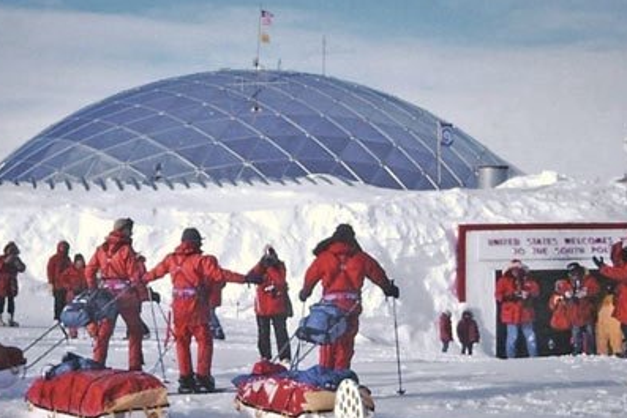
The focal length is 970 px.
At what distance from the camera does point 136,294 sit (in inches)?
358

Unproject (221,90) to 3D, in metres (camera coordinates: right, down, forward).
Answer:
(-3.17, -4.09, 33.41)

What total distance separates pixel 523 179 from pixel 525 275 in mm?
8642

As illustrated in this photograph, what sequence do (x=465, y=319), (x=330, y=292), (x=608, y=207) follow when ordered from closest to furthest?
(x=330, y=292), (x=465, y=319), (x=608, y=207)

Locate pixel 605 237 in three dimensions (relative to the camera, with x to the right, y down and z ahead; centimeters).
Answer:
(497, 48, 1696)

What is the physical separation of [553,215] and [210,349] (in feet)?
43.6

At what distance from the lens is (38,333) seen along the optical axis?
14.4 meters

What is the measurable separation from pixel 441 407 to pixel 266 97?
24764 millimetres

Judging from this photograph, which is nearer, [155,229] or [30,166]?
[155,229]

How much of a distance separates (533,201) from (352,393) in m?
15.4

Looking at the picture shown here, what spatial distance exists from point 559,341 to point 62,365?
35.0 ft

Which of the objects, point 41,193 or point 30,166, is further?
point 30,166

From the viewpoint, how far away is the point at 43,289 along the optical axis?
2102 centimetres

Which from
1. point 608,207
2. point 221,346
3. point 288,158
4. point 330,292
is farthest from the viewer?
point 288,158

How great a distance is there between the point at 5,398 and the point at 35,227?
15213 mm

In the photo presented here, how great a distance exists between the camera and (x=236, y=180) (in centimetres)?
2571

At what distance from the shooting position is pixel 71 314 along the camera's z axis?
8.94 m

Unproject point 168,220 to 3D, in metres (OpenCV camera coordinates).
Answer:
(-3.45, 0.26, 22.98)

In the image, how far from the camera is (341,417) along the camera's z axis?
22.4 ft

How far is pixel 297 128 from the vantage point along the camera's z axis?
2982 centimetres

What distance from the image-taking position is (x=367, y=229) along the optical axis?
20675 millimetres

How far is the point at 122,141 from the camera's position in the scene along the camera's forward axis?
29.8 meters
